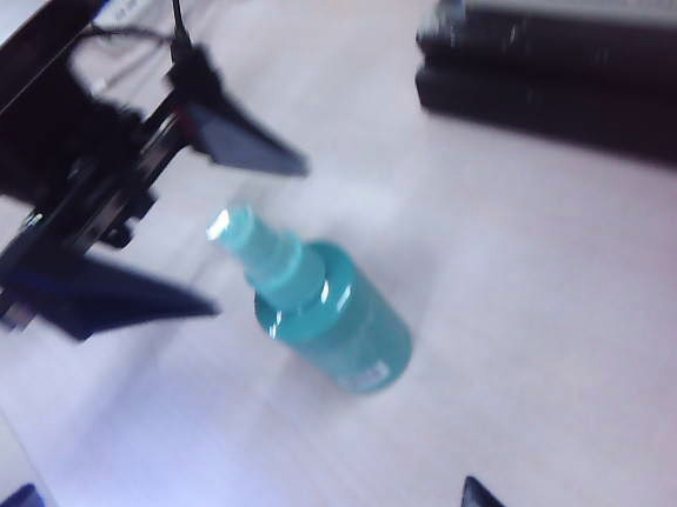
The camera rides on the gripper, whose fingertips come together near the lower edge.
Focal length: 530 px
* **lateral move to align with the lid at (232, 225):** left: 1.9 cm
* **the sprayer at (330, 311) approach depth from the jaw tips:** 10.8 cm
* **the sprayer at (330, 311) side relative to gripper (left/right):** right
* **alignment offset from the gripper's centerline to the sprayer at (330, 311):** right: 1.6 cm and down: 3.6 cm
